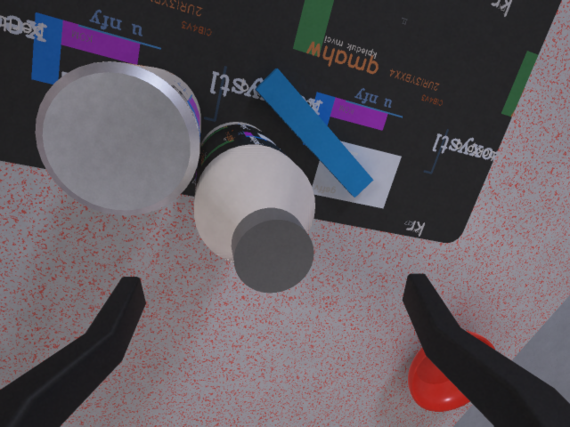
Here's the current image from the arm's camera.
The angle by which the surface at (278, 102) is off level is 0 deg.
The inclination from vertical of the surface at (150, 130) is 90 deg.
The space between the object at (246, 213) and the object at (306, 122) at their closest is 0.7 inches.
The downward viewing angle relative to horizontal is 67 deg.
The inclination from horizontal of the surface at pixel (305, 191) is 63 deg.
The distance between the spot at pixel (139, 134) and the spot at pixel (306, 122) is 6.0 inches.
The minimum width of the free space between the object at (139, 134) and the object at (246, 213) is 0.2 inches.
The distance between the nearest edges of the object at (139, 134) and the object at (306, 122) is 1.7 inches.
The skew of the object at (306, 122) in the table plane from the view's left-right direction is 47 deg.
